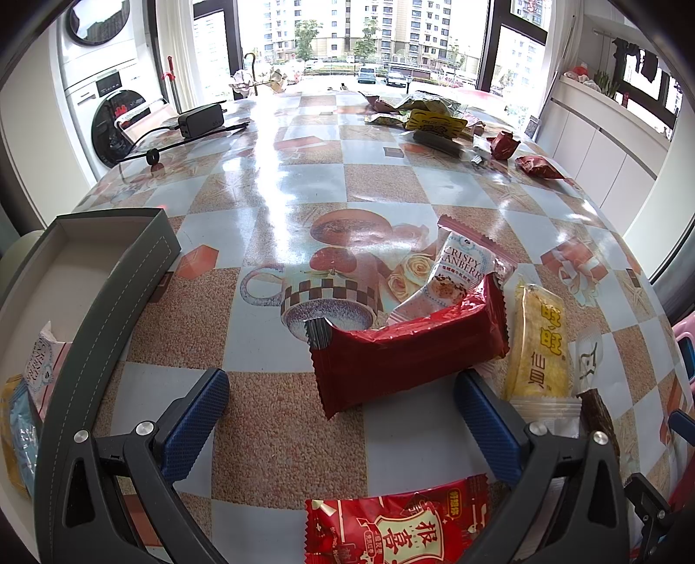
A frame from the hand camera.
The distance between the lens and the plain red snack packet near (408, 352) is 9 cm.
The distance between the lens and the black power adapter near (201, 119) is 30 cm.
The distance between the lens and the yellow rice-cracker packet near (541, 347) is 10 cm.
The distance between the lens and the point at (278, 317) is 13 cm.
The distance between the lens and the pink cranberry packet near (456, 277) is 12 cm.
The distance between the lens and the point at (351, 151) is 24 cm.
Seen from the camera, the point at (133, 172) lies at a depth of 26 cm.
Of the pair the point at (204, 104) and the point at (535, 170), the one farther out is the point at (204, 104).
